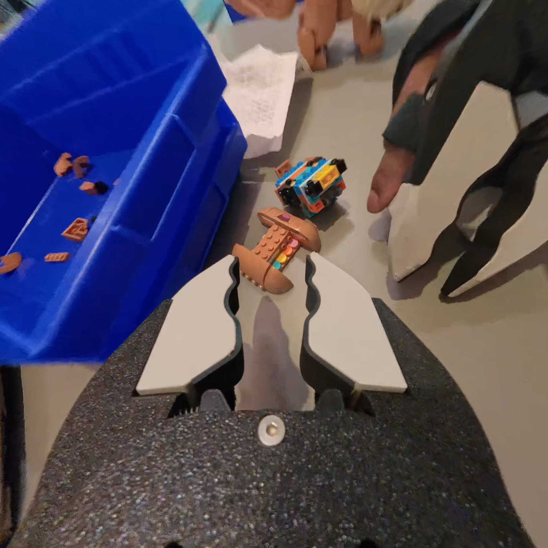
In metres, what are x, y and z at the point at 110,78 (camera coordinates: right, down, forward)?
(-0.135, -0.162, 0.190)

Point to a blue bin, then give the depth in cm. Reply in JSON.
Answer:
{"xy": [148, 148], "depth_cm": 12.8}

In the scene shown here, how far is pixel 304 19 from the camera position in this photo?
24.5 centimetres

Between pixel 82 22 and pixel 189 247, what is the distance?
16.9 centimetres

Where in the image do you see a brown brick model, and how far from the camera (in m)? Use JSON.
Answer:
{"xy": [275, 251], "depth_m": 0.184}

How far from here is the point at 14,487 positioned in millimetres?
192

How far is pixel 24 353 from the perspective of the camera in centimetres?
9.3

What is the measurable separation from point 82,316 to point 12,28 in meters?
0.249

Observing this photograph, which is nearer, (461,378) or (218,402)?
(218,402)

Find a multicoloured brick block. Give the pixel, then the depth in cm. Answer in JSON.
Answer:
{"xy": [311, 187], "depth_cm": 15.9}

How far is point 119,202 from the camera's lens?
11.7 cm

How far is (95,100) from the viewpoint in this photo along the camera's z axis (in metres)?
0.214

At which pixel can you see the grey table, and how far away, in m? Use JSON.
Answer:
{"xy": [445, 385], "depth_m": 0.062}

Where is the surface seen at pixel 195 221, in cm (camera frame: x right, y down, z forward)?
(-5.8, -3.9, 17.1)

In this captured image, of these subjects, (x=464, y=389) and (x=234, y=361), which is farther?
(x=464, y=389)

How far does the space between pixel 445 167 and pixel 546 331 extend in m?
0.114

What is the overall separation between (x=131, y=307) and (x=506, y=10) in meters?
0.208

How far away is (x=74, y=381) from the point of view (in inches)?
8.41

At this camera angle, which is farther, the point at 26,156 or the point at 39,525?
the point at 26,156

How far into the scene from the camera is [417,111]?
0.109 metres

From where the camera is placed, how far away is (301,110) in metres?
0.257
